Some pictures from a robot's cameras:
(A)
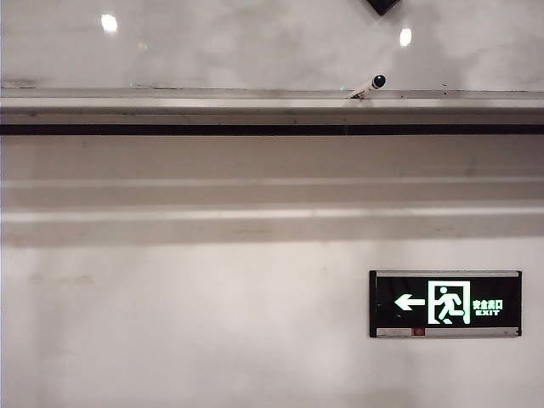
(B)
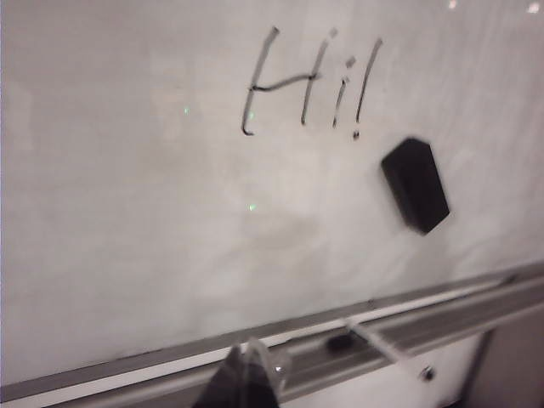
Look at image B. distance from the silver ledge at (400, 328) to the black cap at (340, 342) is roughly 91 mm
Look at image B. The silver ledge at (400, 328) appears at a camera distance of 526 mm.
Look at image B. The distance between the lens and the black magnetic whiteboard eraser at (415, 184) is 444 mm.
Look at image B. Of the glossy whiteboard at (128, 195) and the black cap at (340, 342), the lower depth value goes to the glossy whiteboard.
